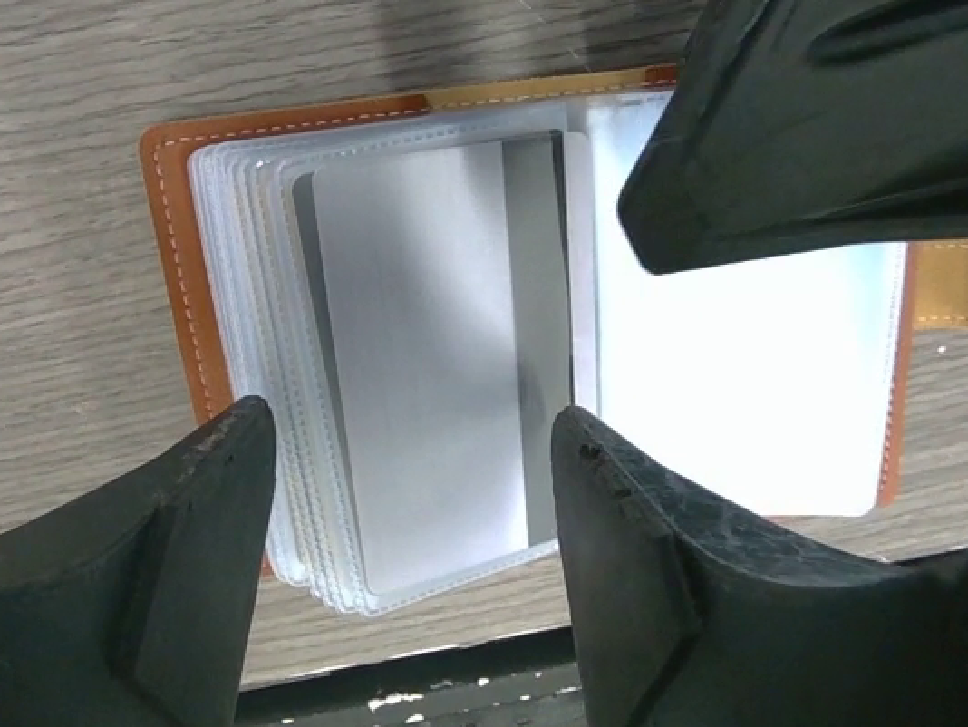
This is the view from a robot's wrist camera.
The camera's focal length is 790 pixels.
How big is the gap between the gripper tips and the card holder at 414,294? About 26 millimetres.
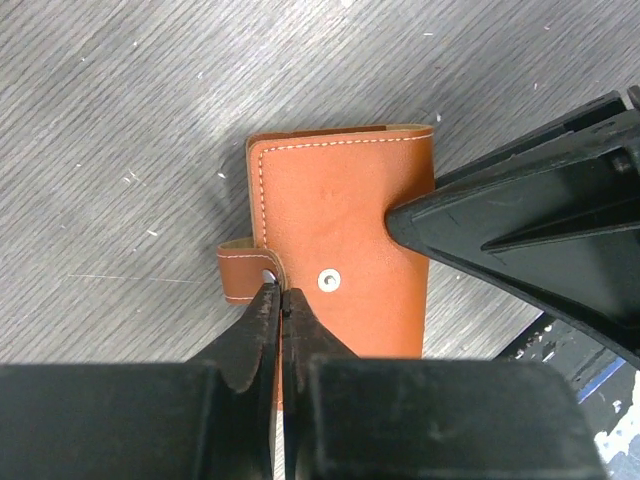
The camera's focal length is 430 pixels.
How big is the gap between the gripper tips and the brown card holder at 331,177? About 44 millimetres.
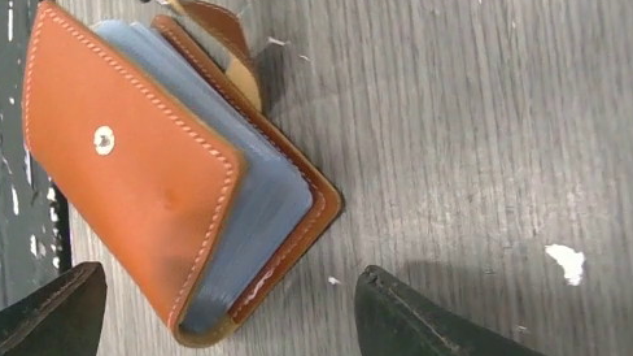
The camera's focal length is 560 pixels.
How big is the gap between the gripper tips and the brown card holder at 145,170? About 39 millimetres.
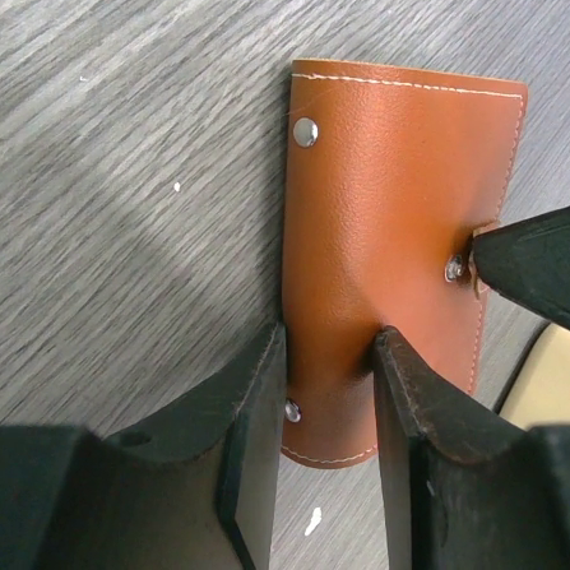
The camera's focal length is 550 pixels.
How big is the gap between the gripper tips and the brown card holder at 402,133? About 58 millimetres.
